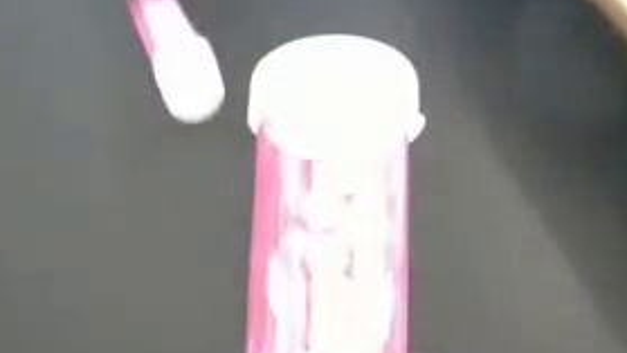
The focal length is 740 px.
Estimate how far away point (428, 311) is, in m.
0.260
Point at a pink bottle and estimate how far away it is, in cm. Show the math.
Location: (338, 120)
Edge pixels: (253, 260), (405, 264)
Apparent size = √((405 − 253)² + (264 − 260)²) = 152 px
Physical size ≈ 2.1 cm
Distance = focal length × physical size ÷ apparent size = 740 × 2.1 ÷ 152 = 10.2 cm
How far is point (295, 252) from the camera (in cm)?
9.9
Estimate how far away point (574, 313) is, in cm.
25.3
